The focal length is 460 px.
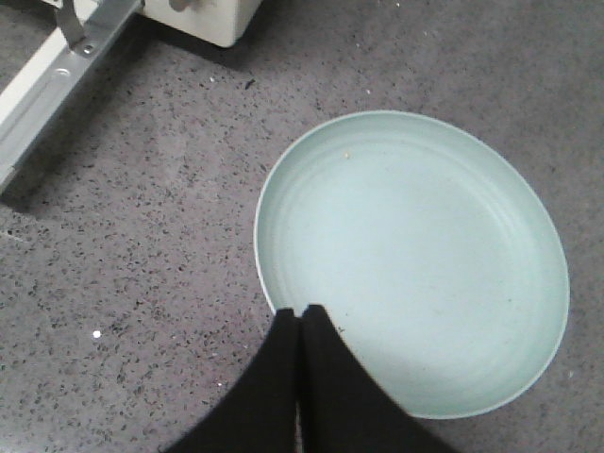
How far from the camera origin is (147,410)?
23.7 centimetres

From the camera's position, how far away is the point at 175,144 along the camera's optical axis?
0.31 metres

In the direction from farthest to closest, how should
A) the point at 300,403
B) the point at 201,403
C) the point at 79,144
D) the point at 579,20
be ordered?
the point at 579,20 → the point at 79,144 → the point at 201,403 → the point at 300,403

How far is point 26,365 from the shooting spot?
235 millimetres

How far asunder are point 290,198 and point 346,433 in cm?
23.6

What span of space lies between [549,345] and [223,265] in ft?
0.64

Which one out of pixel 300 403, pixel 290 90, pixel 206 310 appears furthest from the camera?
pixel 290 90

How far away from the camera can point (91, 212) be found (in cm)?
27.6

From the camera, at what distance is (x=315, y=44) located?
14.65 inches

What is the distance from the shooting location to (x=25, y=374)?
233 millimetres

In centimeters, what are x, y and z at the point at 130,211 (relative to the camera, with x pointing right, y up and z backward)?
(-10.1, 0.2, -28.1)

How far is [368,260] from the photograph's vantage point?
293 millimetres

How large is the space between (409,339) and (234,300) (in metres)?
0.10

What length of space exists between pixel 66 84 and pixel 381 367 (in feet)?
0.81

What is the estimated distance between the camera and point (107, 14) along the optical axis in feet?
0.97

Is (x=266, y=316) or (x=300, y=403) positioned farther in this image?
(x=266, y=316)

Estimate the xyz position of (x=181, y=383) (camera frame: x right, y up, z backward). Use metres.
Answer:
(-0.061, -0.088, -0.245)

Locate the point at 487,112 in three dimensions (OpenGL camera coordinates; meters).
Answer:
(0.151, 0.083, -0.376)

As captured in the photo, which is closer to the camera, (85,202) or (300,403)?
(300,403)

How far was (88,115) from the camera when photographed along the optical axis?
11.97 inches

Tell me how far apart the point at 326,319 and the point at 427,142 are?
0.25 meters

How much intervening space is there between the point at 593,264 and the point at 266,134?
24.8 centimetres

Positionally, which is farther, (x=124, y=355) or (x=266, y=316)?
(x=266, y=316)
